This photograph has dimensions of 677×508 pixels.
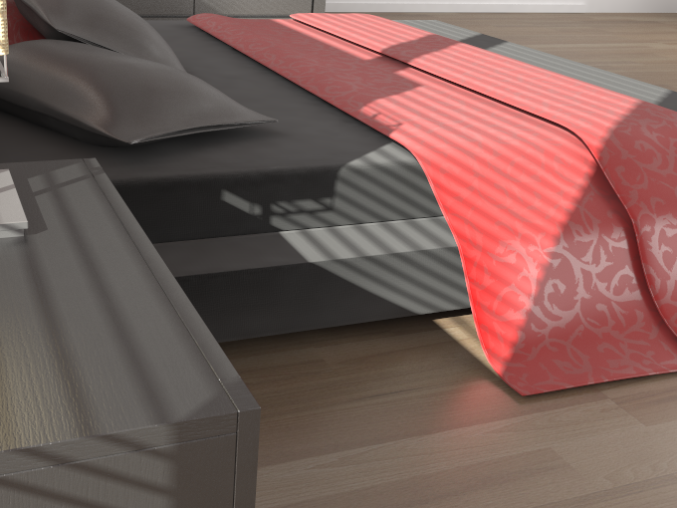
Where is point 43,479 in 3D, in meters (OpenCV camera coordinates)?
(-0.22, 0.17, 0.66)

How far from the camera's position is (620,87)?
269cm

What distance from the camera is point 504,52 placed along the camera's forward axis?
3.13 meters

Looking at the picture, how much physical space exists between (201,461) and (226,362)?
0.32 ft

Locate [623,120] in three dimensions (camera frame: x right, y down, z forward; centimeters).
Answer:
(65, -31, 207)

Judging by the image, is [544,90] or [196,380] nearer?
[196,380]

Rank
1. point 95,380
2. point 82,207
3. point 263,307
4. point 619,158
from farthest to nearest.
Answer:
point 619,158, point 263,307, point 82,207, point 95,380

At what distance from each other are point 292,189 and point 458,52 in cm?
126

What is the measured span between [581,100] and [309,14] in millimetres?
1405

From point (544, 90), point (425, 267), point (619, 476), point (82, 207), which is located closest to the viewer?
point (82, 207)

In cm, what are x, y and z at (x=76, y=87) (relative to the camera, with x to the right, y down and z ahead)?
(-52, -33, 171)

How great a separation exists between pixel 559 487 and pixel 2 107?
1.36 metres

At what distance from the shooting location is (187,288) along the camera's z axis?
4.92 feet

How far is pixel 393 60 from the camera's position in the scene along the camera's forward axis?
269cm

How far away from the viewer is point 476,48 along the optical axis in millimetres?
2843

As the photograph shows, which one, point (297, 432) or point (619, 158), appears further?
point (619, 158)

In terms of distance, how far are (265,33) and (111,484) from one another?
2448 millimetres

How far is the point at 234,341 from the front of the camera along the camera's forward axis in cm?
169

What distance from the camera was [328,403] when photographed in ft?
4.98

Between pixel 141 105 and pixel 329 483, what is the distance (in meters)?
0.81

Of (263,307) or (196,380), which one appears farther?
(263,307)

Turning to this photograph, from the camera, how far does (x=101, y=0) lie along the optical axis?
2155mm

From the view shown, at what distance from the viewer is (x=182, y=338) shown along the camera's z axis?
818mm
